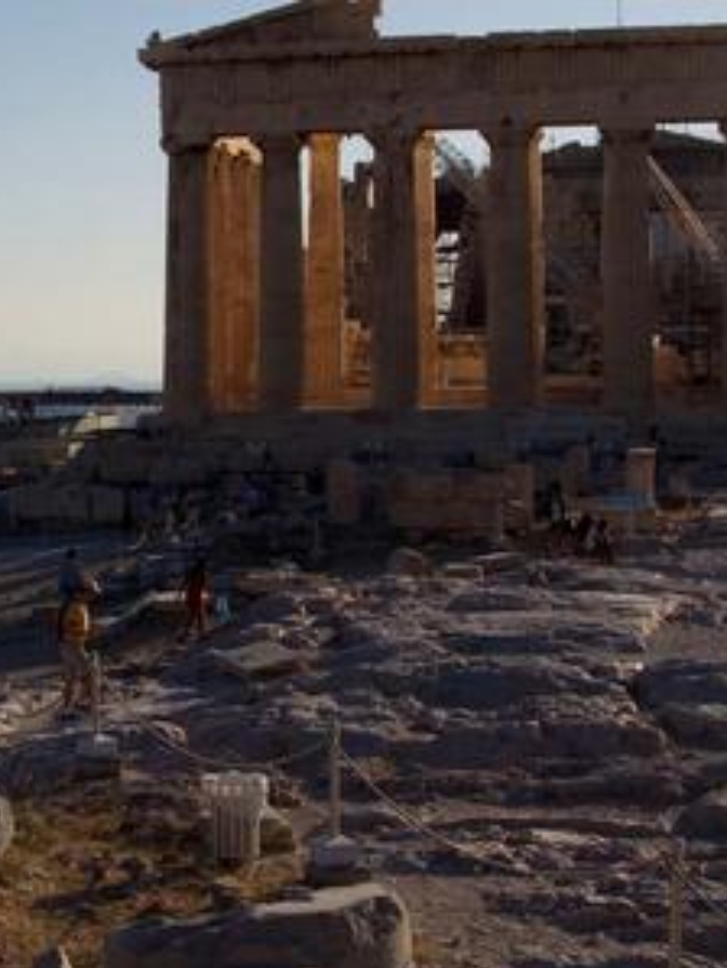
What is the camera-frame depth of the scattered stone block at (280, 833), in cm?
1628.1
